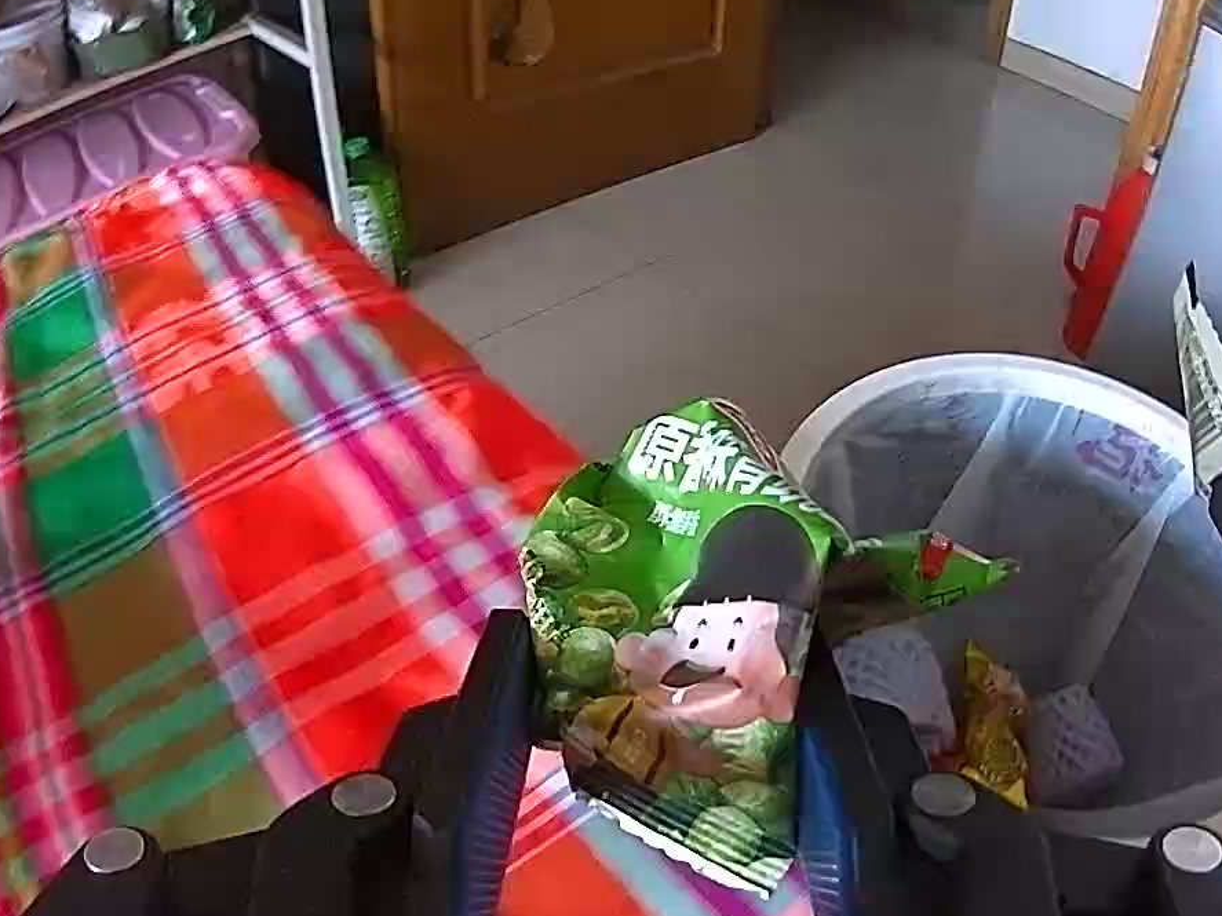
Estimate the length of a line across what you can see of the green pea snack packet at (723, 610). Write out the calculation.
Real size ≈ 4.7 cm
Edge pixels: (587, 795), (807, 497)
Size in pixels = √((807 - 587)² + (795 - 497)²) = 370 px
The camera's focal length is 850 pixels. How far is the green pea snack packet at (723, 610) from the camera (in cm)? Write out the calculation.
Distance from the camera = focal length · real size / size in pixels = 850 · 4.7 / 370 = 10.8 cm
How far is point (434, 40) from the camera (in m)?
1.078
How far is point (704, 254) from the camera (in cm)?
132.3
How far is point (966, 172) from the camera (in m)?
1.641
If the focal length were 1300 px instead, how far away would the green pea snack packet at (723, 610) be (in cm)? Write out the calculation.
Distance from the camera = focal length · real size / size in pixels = 1300 · 4.7 / 370 = 16.5 cm
